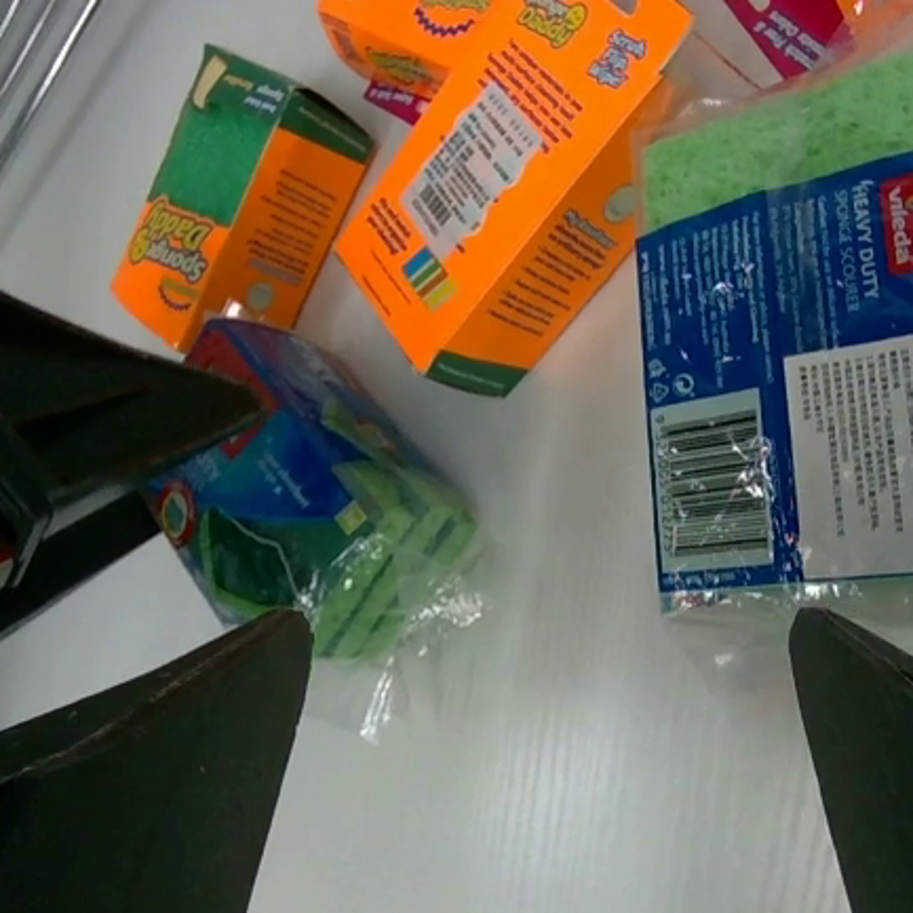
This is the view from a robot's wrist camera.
(1) If I tell someone to run a cable straight from the camera to one object, which needs more cable, the blue-white label at <823, 441> or the green sponge pack at <317, 515>? Return JSON.
Solution: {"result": "the green sponge pack"}
(2) Going to the green sponge pack at <317, 515> after the blue-white label at <823, 441>, would the gripper head left or right? Return JSON.
Solution: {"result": "left"}
(3) Which horizontal direction in the image must a gripper holding the green sponge pack at <317, 515> go to deliver it to the blue-white label at <823, 441>, left or right? Return JSON.
Solution: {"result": "right"}
(4) Would an on-camera flash light the blue-white label at <823, 441> less strongly than the green sponge pack at <317, 515>? Return JSON.
Solution: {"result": "no"}
(5) If this photo were printed on thin paper, held up to a light and viewed from the back, on which side would the orange-and-green Sponge Daddy box at <264, 159> be: right or left? Return JSON.
Solution: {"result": "right"}
